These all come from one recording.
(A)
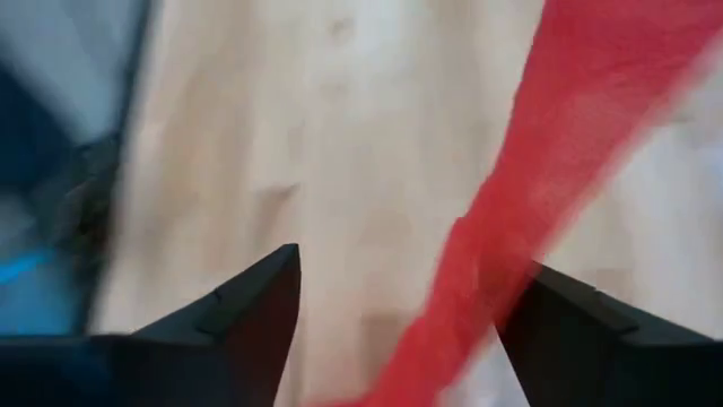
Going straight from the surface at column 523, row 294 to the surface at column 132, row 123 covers 33 centimetres.
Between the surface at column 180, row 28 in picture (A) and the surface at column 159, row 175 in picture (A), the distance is 15 centimetres.
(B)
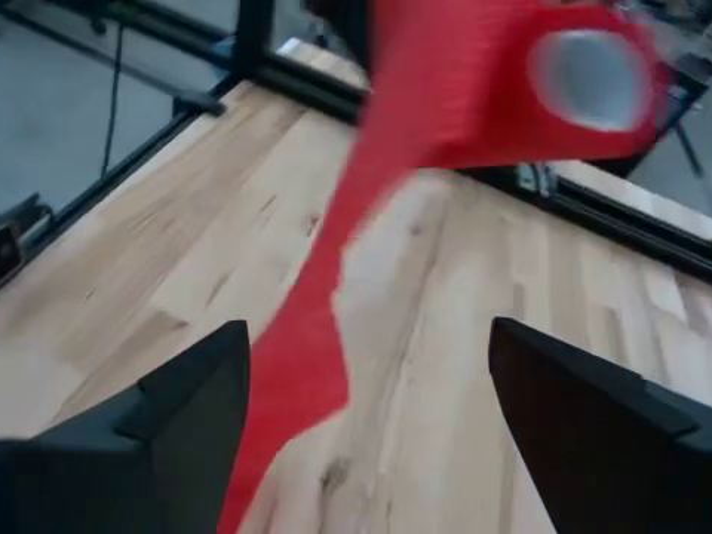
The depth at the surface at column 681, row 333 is 56 centimetres.
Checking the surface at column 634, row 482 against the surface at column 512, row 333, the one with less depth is the surface at column 634, row 482.
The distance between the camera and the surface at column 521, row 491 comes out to 37 centimetres.
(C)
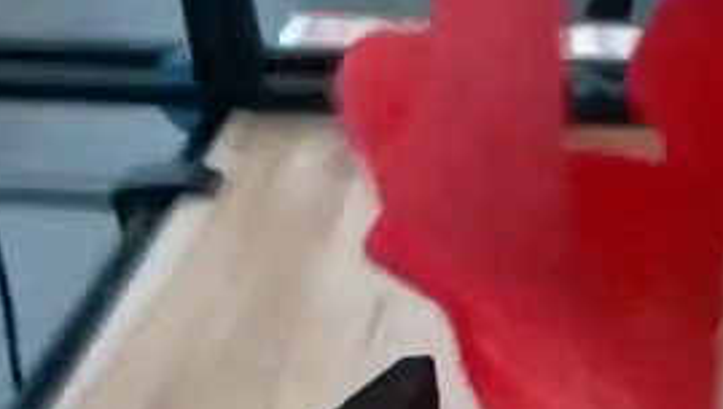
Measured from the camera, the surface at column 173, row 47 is 66 centimetres away.
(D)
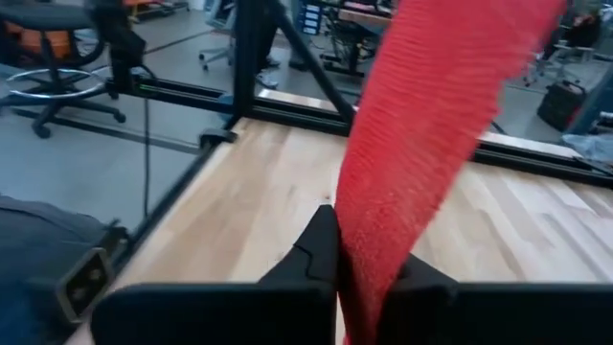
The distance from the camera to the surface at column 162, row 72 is 264 centimetres.
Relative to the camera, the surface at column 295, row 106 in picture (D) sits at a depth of 64 centimetres.
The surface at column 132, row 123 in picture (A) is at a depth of 30 centimetres.
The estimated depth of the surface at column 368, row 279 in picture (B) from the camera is 47 centimetres.
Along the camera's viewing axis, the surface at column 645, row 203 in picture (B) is 74 centimetres out.
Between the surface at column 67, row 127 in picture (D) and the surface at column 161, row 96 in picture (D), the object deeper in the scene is the surface at column 67, row 127 in picture (D).
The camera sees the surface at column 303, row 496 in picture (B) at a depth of 31 centimetres.
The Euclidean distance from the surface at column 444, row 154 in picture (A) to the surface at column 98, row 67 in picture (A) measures 31 centimetres.
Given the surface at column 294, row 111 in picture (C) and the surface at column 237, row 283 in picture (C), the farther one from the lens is the surface at column 294, row 111 in picture (C).
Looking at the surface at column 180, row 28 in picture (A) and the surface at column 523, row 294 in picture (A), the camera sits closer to the surface at column 523, row 294 in picture (A).
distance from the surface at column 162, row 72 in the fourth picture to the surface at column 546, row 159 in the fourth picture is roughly 276 centimetres
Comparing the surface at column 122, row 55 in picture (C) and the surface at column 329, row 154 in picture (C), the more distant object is the surface at column 122, row 55 in picture (C).
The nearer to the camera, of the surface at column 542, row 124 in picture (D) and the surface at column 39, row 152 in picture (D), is the surface at column 39, row 152 in picture (D).
